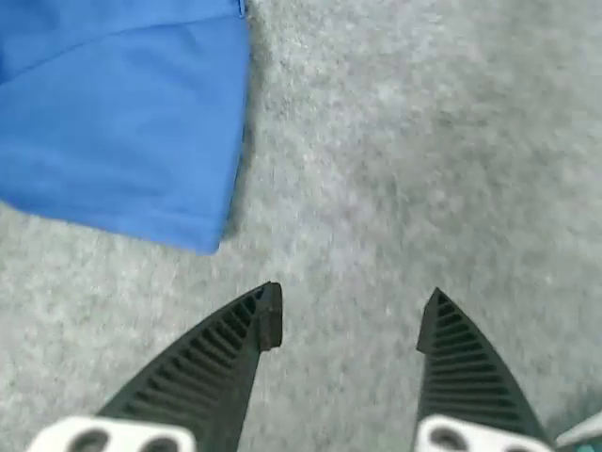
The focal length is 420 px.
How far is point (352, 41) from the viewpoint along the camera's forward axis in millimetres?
198

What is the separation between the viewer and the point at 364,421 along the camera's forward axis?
0.233 meters

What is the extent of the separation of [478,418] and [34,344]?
210mm

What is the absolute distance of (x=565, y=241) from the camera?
0.736 ft

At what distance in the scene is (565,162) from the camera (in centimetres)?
21.7

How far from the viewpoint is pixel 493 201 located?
0.710ft

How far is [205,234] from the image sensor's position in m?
0.196

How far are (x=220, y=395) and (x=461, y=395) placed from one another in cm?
4.9

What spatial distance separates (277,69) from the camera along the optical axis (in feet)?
0.643

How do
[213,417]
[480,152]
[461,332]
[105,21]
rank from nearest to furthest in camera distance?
1. [213,417]
2. [461,332]
3. [105,21]
4. [480,152]

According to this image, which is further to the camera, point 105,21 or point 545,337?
point 545,337

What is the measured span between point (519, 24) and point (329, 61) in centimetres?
9.4

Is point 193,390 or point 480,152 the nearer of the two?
point 193,390

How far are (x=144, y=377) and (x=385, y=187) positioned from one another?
15.0 cm

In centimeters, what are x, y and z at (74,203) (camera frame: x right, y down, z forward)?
(-10.7, -1.0, 19.5)

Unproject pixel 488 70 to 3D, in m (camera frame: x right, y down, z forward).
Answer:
(0.086, -0.075, 0.206)

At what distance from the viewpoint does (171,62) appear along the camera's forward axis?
7.42 inches

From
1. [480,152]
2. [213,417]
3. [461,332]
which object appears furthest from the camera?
[480,152]

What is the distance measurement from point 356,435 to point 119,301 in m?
0.144

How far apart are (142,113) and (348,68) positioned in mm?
96

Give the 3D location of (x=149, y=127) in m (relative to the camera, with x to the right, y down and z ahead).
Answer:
(-0.072, -0.045, 0.192)

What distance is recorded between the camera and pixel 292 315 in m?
0.217

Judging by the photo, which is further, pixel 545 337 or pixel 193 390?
pixel 545 337
